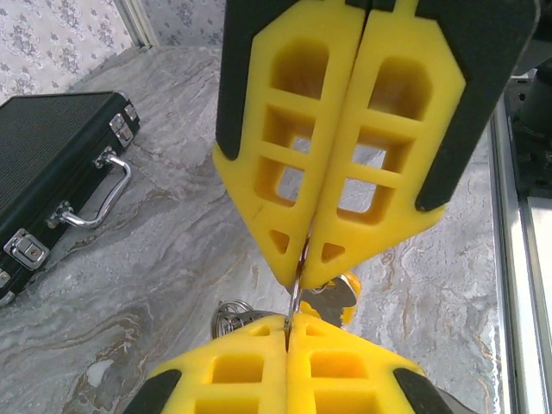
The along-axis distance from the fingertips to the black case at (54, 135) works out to 333 mm.
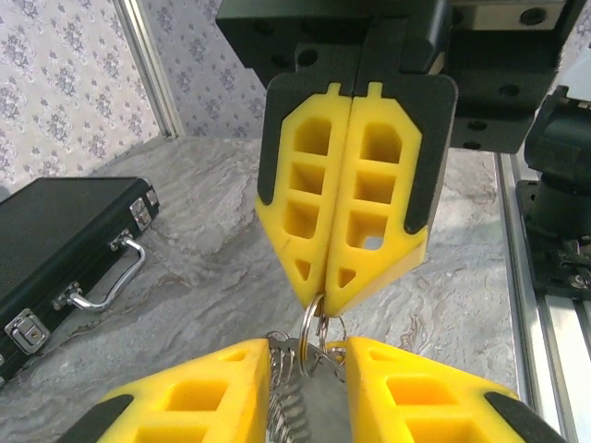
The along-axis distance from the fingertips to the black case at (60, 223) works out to 316 mm.
